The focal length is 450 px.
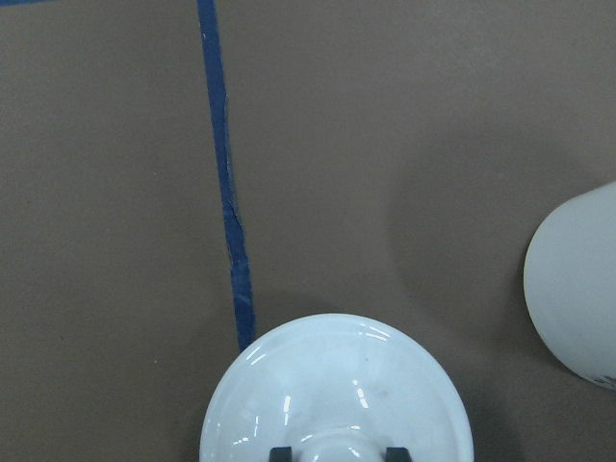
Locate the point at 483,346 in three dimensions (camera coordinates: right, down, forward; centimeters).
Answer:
(8.9, 5.7, 22.7)

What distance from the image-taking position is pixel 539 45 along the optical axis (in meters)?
0.255

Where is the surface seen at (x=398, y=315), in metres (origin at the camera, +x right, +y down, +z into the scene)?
(0.046, 0.042, 0.228)

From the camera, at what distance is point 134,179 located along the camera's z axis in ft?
0.767

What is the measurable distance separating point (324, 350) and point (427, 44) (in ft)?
0.590

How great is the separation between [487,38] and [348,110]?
92 mm

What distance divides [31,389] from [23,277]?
0.180 feet

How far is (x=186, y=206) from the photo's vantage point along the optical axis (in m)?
0.232

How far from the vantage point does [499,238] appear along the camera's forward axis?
236 millimetres

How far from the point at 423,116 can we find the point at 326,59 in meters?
0.063

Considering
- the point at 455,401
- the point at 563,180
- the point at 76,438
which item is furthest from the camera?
the point at 563,180

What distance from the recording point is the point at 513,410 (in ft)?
0.729

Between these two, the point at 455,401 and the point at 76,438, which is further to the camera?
the point at 76,438

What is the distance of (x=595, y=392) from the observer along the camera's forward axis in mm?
225

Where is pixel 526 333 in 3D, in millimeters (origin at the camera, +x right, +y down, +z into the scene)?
(112, 52, 229)

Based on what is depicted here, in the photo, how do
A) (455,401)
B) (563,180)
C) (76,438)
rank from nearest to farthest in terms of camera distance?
1. (455,401)
2. (76,438)
3. (563,180)

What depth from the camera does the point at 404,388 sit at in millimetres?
183

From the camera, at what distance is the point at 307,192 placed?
0.775ft

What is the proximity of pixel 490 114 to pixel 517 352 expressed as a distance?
12.9cm

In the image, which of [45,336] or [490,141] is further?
[490,141]

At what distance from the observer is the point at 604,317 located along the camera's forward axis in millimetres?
166

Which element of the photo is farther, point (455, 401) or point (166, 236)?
point (166, 236)

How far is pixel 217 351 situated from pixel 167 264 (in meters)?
0.051
